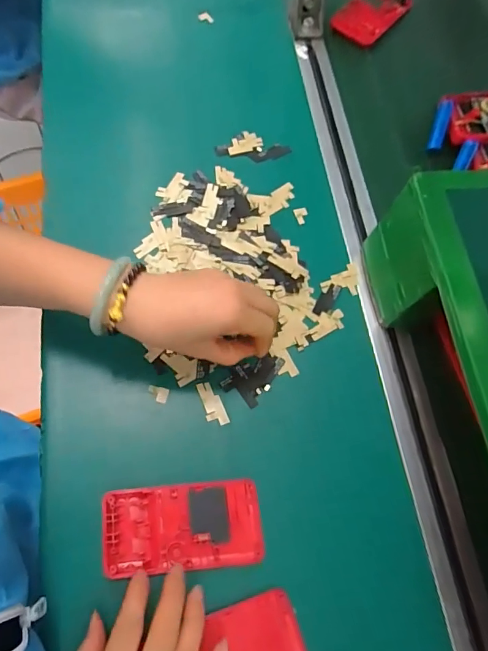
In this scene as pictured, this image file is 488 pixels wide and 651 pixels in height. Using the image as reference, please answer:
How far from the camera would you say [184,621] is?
27.8cm

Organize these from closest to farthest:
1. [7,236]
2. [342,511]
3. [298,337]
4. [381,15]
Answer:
1. [7,236]
2. [298,337]
3. [342,511]
4. [381,15]

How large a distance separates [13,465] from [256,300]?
0.754 ft

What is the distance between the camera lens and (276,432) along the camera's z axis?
0.484 metres

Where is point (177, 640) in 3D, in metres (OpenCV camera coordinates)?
(-0.044, 0.204, 0.268)

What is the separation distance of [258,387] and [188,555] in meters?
0.148

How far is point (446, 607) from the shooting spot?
403 mm

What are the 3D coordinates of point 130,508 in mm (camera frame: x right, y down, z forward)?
(-91, 145, 329)

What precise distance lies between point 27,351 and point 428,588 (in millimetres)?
1022

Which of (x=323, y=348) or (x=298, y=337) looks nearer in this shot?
(x=298, y=337)

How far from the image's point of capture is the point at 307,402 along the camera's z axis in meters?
0.478

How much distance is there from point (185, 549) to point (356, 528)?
0.207 metres

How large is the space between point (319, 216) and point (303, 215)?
0.055 ft

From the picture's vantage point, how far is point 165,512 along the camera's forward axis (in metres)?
0.330

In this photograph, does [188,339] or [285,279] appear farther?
[285,279]

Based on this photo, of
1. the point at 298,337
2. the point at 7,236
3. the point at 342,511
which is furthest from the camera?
the point at 342,511

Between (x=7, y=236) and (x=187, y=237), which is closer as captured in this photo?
(x=7, y=236)

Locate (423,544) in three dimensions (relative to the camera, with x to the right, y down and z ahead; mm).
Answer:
(169, 212, 433)

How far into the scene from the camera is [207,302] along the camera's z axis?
31.0 cm

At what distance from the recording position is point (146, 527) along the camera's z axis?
326 millimetres

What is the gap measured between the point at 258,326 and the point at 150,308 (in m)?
0.080

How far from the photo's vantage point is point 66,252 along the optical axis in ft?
1.051

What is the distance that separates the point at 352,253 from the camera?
0.460 metres
